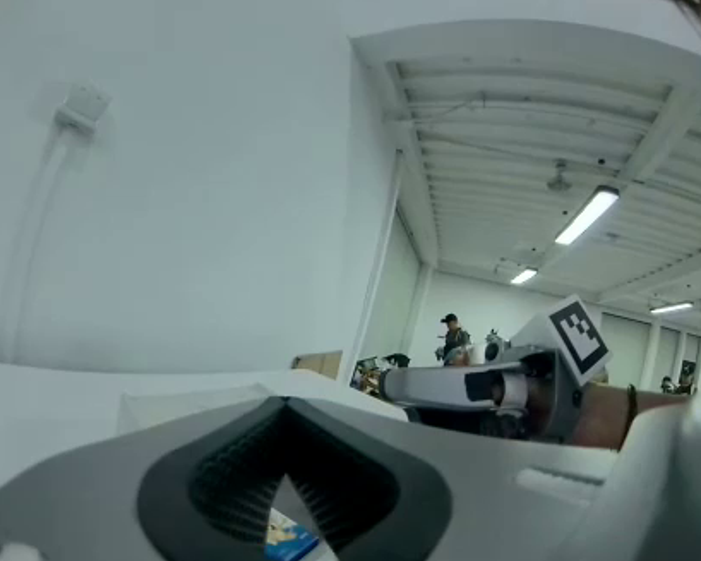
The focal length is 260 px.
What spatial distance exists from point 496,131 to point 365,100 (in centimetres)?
119.3

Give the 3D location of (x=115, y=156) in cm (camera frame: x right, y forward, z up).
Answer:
(-46.2, 35.1, 25.7)

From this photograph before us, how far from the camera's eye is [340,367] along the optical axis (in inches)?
70.47

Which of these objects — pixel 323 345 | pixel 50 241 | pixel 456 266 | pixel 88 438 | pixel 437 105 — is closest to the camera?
pixel 88 438

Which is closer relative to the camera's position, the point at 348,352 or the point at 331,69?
the point at 331,69

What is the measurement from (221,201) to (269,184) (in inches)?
8.41

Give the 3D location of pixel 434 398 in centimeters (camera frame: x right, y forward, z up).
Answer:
(6.1, 17.6, -8.2)

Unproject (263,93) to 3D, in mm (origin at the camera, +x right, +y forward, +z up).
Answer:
(-250, 677, 602)

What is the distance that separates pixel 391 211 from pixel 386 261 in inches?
38.84

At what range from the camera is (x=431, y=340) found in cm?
476.0

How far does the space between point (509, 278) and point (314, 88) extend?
15.286ft

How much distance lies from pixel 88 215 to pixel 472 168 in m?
2.878

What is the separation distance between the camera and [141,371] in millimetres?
492

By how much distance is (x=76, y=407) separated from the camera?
8.54 inches

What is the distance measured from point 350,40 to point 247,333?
1547 millimetres

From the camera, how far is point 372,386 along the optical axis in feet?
7.787

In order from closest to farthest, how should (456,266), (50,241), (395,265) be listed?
1. (50,241)
2. (395,265)
3. (456,266)

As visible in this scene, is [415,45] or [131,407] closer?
[131,407]

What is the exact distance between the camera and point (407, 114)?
175.2 centimetres

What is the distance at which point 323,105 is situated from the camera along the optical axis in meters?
0.990

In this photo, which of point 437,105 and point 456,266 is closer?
point 437,105

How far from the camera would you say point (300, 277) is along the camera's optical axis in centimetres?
109.0

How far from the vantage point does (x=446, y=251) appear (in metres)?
4.730
